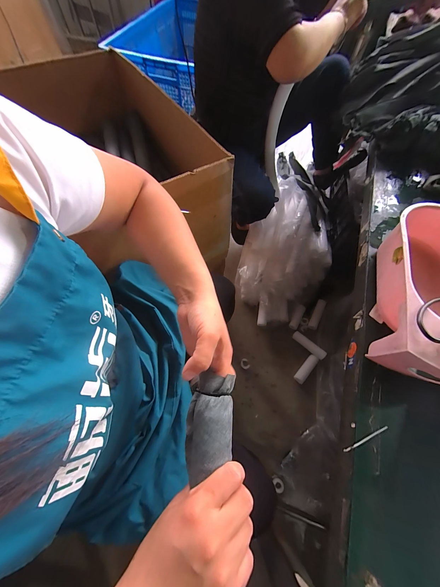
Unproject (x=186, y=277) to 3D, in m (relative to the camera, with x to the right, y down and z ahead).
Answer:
(-0.044, -0.020, 0.281)

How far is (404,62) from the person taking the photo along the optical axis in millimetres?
615

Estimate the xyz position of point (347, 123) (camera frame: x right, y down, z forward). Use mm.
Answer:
(390, -522, 662)

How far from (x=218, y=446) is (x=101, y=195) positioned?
12.00 inches

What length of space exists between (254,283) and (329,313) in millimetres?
404

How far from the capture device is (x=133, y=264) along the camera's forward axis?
0.492 metres

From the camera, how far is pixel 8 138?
0.527 ft

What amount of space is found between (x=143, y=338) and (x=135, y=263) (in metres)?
0.195

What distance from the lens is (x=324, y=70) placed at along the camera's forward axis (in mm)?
702

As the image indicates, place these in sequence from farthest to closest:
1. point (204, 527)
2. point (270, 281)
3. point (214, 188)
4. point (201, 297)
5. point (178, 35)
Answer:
point (178, 35), point (270, 281), point (214, 188), point (201, 297), point (204, 527)

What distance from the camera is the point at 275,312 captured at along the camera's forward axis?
3.550ft

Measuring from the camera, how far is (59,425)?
16.7 centimetres

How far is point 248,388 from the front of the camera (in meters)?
0.955

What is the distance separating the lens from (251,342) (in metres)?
1.048

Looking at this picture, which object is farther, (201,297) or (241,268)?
(241,268)

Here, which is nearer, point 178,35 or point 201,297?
point 201,297

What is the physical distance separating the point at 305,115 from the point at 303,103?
43 mm

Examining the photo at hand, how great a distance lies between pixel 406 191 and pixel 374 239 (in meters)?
0.183

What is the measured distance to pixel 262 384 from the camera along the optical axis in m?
0.981

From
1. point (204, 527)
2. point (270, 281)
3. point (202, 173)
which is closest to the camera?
point (204, 527)

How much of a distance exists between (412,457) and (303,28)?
2.672 ft

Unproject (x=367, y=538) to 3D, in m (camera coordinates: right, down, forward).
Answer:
(0.175, 0.289, 0.255)

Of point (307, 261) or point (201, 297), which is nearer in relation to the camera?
point (201, 297)
